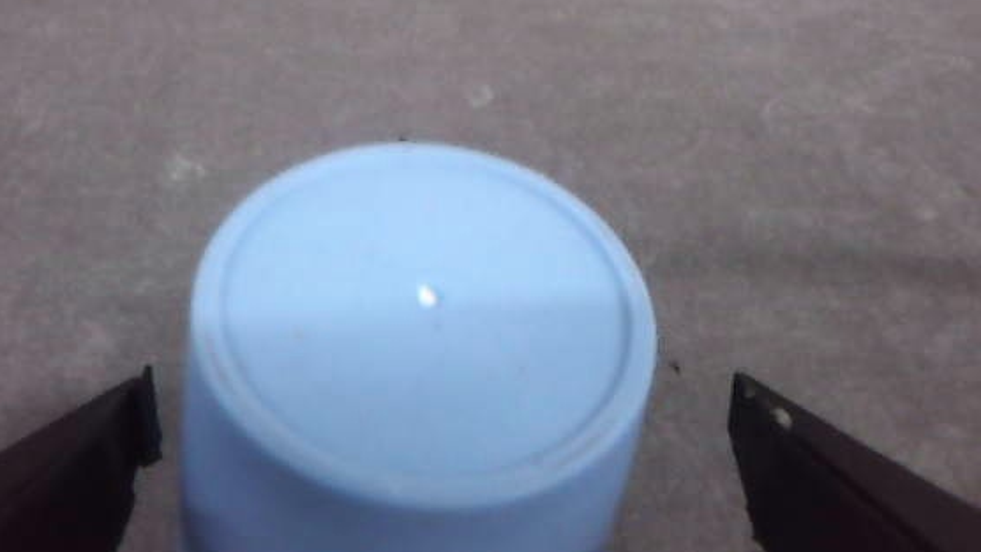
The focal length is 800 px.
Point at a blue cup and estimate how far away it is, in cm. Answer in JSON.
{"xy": [422, 330], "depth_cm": 9.4}
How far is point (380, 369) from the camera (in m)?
0.090
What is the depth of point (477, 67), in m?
0.328
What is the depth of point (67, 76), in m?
0.298
